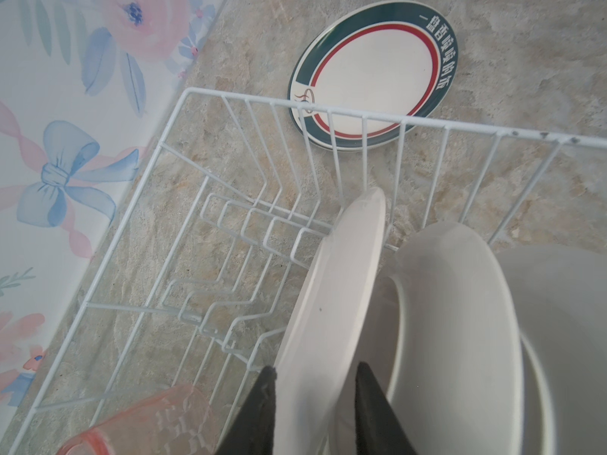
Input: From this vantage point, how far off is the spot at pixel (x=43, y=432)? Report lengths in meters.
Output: 0.354
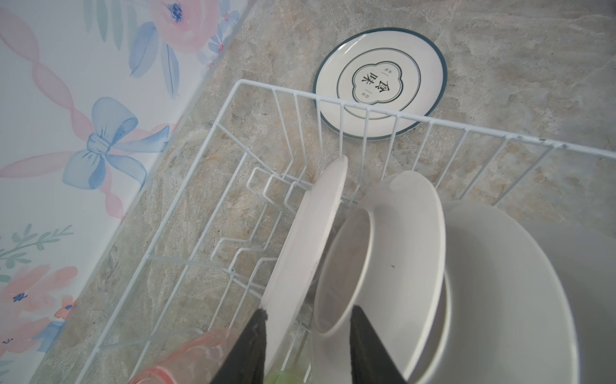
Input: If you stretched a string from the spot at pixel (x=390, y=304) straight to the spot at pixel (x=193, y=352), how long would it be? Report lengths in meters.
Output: 0.198
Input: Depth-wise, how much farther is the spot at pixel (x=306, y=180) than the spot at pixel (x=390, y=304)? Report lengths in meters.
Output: 0.203
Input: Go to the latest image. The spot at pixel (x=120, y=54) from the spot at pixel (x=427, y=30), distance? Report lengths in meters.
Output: 0.473
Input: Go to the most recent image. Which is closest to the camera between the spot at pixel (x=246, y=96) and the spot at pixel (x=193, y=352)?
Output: spot at pixel (x=193, y=352)
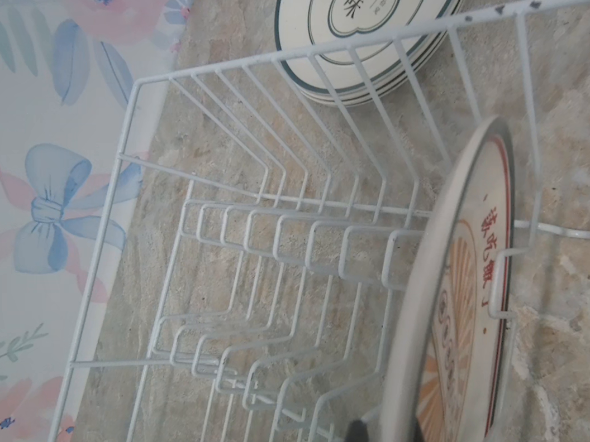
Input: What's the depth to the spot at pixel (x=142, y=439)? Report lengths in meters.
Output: 0.432
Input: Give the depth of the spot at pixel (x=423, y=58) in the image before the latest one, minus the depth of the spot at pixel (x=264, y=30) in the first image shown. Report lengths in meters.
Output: -0.103
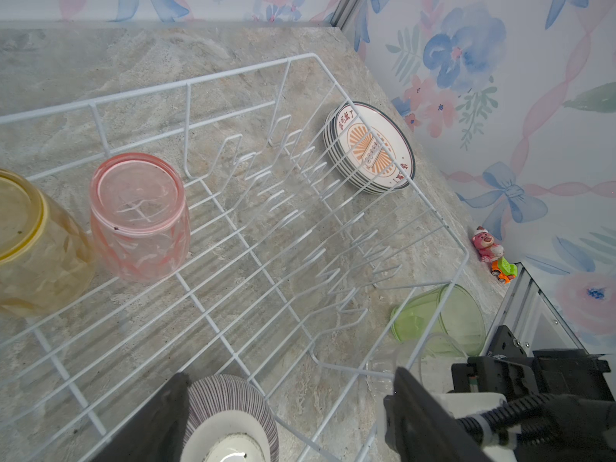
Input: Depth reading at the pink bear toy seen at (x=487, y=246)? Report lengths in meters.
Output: 0.572
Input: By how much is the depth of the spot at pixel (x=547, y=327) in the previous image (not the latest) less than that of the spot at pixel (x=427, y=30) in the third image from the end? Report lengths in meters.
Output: 0.142
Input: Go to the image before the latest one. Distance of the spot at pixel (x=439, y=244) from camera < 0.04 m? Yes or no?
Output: no
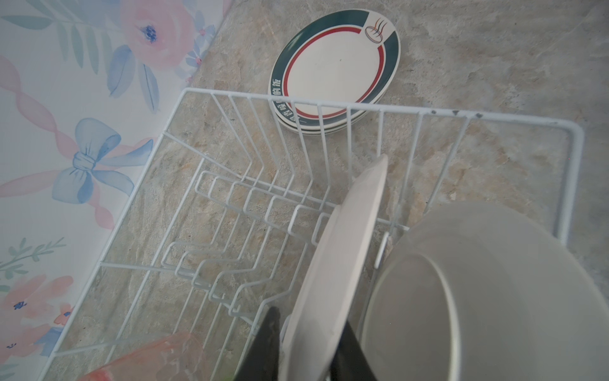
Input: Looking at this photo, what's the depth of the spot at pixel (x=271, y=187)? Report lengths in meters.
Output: 0.303
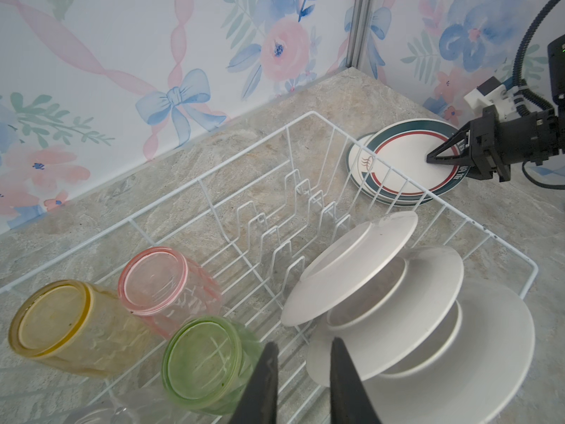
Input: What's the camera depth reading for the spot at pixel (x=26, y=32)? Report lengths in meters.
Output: 0.328
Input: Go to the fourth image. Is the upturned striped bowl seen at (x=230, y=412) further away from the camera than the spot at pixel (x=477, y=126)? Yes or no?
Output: no
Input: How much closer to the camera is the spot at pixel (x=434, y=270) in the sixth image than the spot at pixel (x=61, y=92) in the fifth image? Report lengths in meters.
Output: 0.143
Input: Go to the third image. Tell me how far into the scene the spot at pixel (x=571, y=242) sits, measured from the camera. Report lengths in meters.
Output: 0.184
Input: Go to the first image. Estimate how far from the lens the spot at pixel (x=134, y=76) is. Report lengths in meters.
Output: 0.419
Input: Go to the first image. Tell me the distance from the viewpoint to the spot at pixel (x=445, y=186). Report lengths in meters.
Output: 0.245
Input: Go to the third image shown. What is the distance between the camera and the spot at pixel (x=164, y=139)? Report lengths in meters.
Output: 0.516
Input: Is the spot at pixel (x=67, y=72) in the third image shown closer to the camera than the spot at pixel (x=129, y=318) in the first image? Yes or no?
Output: no
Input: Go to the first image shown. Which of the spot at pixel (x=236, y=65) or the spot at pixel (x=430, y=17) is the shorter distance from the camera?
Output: spot at pixel (x=430, y=17)
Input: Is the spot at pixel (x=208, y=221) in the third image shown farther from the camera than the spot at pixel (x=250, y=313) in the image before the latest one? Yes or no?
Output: yes
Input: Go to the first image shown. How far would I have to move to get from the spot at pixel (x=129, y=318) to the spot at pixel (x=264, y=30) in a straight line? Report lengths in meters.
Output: 0.442
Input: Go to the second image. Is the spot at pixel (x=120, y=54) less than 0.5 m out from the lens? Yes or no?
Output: yes
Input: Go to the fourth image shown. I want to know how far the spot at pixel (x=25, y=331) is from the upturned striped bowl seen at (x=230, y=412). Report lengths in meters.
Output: 0.187
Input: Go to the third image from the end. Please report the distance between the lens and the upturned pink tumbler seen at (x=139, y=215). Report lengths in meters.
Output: 0.177
